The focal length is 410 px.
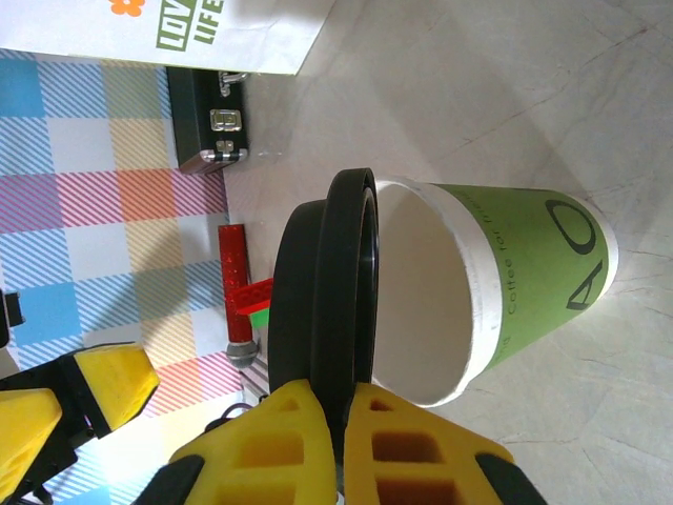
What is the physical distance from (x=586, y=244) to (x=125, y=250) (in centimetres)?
70.3

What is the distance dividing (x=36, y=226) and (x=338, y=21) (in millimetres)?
569

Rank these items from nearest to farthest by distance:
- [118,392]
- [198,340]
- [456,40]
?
[456,40] → [118,392] → [198,340]

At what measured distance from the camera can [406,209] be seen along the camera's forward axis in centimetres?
14.5

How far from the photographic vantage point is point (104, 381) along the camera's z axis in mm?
272

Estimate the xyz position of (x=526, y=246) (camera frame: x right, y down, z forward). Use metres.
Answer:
(0.068, -0.003, 0.143)

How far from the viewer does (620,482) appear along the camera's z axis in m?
0.201

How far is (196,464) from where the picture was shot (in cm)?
6.0

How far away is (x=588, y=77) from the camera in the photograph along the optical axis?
0.188m

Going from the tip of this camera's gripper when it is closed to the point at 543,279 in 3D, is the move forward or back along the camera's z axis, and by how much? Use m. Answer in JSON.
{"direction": "forward", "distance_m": 0.052}

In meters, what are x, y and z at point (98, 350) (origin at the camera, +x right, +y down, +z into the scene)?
(-0.156, 0.065, 0.274)

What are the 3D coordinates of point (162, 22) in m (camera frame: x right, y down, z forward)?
(-0.133, -0.182, 0.323)

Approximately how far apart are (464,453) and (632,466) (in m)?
0.196

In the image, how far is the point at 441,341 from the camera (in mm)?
144

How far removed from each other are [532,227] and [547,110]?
91 millimetres

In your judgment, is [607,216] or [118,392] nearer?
[607,216]

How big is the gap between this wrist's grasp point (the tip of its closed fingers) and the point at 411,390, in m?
0.071

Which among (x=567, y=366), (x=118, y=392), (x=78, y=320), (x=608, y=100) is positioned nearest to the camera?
(x=608, y=100)

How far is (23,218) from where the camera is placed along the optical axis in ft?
2.068

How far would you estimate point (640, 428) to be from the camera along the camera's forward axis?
19.0cm

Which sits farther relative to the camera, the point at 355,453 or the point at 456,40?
the point at 456,40

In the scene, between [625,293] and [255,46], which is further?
[255,46]

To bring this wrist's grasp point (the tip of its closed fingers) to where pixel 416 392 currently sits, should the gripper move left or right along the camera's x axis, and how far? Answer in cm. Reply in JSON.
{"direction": "right", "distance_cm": 3.0}

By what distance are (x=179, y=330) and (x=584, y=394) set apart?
2.220ft

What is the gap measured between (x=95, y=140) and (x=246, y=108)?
0.297 m

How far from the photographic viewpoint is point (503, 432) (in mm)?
261

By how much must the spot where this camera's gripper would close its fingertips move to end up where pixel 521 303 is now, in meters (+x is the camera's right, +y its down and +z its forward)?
(0.062, -0.019, 0.045)
